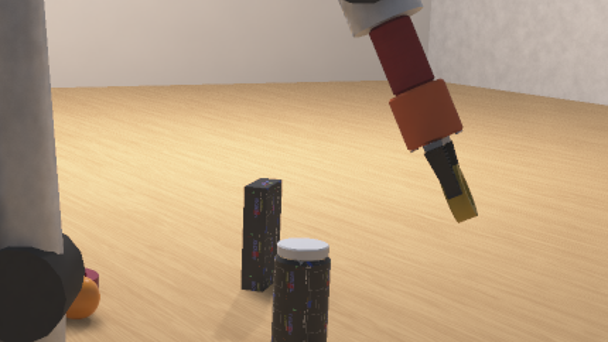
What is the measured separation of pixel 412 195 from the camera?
252.0cm

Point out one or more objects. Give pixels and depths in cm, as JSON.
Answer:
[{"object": "jar", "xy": [300, 300], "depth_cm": 134.0}, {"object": "box", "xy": [260, 232], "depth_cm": 165.7}]

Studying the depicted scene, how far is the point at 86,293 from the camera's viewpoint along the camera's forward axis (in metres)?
1.47

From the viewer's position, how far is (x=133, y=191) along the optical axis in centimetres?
242.2

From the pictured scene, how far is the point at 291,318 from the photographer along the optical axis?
4.417 ft

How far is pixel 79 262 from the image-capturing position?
3.468 feet

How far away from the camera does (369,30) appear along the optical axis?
40.14 inches

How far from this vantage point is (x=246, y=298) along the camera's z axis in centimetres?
163.3
